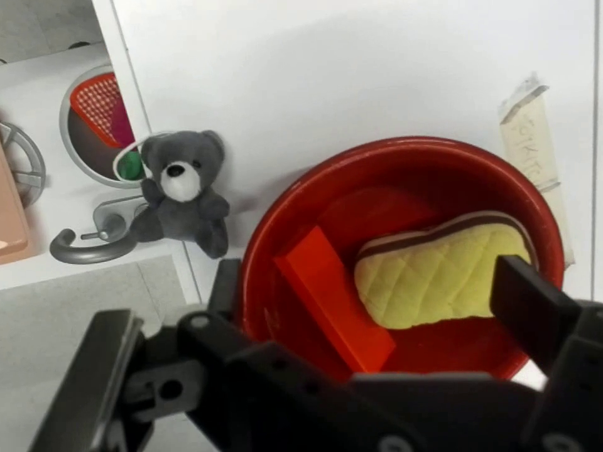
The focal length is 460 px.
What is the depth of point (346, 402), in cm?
7.9
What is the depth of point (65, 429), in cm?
8.1
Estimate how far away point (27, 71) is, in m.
0.604
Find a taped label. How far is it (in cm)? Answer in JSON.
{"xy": [532, 150], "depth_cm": 25.9}
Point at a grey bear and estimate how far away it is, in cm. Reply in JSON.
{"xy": [183, 188], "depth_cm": 21.8}
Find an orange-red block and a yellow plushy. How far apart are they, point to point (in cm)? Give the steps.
Orange-red block: at (335, 301), depth ~ 25.0 cm
Yellow plushy: at (438, 276), depth ~ 22.2 cm
Difference in the image plane ~ 5.0 cm
Depth difference = 25.0 - 22.2 = 2.8 cm
Distance = sqrt(difference in the image plane**2 + depth difference**2) = sqrt(5.0**2 + 2.8**2) = 5.7 cm
